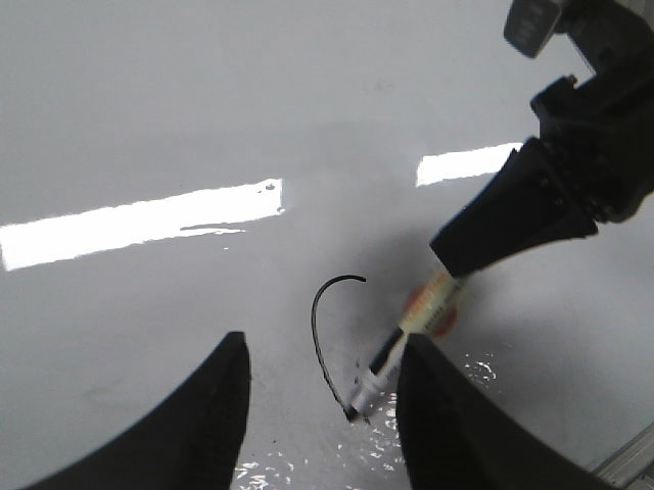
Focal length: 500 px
Guess how far the point at (449, 179) is from the lens. In centimetres, please. Answer: 39.9 cm
Tell me if the point at (551, 176) is beyond 50 cm from the camera. Reply YES or NO. Answer: NO
Which one is more distant from the lens: the point at (417, 436) or the point at (544, 190)? Answer: the point at (544, 190)
Please report the distance between the lens and the point at (229, 228). In centimetres, please. Answer: 29.4 cm
The point at (550, 437) — depth? In centimetres, please. Answer: 32.6 cm
Can you estimate how far the point at (550, 437) is from the point at (544, 190)? In centimetres, please. Answer: 18.2 cm
I'd like the distance from the camera to the point at (334, 189). In centimetres, please. Answer: 34.2 cm
